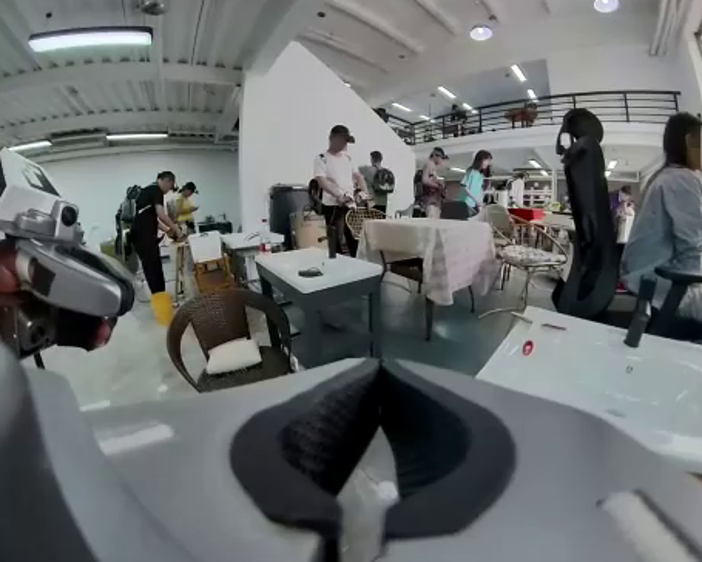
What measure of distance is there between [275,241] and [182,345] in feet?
4.08

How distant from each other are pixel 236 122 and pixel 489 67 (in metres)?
6.13

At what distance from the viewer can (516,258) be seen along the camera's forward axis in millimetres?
1153

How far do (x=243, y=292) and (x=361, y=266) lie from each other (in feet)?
2.11

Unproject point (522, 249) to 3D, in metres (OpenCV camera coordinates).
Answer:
(1.140, -0.182, 1.302)

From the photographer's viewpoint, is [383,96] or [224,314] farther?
[383,96]

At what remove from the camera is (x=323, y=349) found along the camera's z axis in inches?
43.92

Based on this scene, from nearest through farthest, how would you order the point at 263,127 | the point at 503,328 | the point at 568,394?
the point at 568,394 → the point at 503,328 → the point at 263,127

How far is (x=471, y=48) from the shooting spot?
3764mm

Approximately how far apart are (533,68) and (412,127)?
3.91 metres

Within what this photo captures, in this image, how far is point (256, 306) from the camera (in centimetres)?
122.2

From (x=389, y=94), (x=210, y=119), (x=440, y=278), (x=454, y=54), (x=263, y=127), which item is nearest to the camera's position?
(x=440, y=278)

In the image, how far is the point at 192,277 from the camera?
361.4cm

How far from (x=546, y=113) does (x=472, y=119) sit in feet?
6.80

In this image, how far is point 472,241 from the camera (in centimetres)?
127.4

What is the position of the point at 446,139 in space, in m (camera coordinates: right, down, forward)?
(2.670, -3.976, 5.477)

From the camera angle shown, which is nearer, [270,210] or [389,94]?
[270,210]

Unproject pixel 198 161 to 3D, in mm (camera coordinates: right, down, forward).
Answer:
(-3478, -2507, 4346)

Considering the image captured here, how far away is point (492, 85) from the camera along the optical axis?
429.1 cm

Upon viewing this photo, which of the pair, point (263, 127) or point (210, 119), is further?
point (210, 119)

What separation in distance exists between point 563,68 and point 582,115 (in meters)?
6.22

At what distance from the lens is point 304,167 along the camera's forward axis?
311.1cm

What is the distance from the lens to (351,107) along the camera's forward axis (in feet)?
11.20
